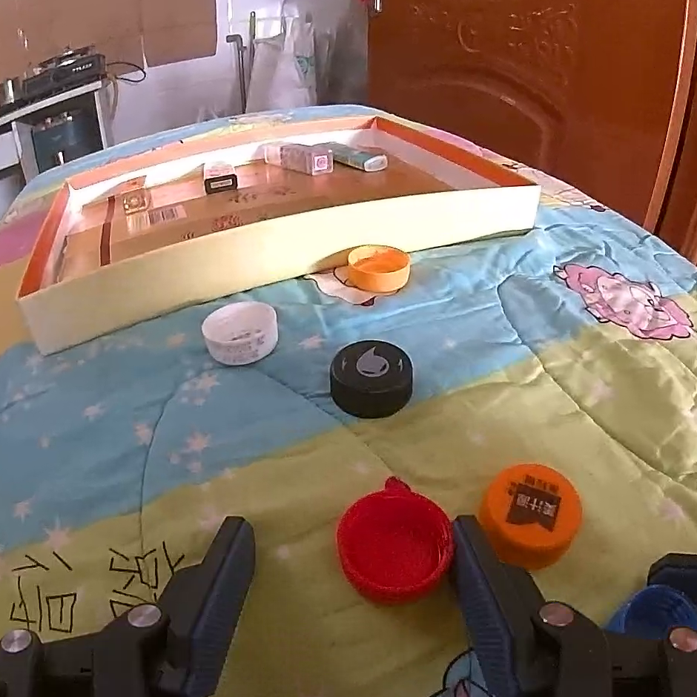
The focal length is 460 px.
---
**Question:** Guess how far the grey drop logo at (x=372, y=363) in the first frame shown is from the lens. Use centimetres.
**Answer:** 16.1 centimetres

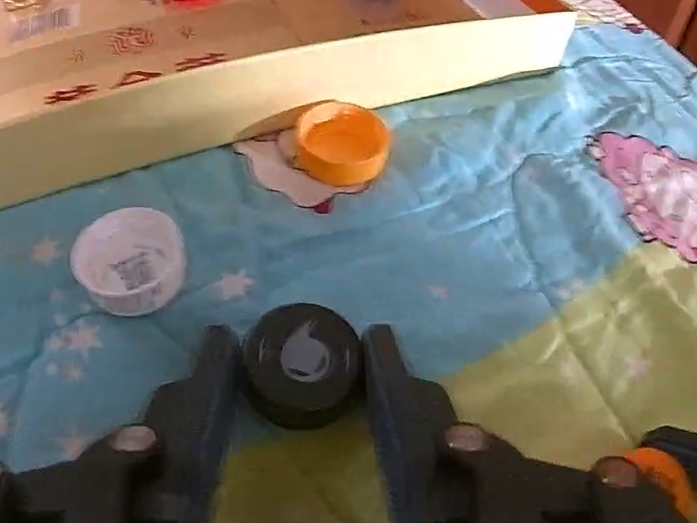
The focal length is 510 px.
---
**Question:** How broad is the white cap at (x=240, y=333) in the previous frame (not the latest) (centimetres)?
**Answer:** 2.9 centimetres

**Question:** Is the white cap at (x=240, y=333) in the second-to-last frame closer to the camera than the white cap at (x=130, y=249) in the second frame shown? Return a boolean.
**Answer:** false

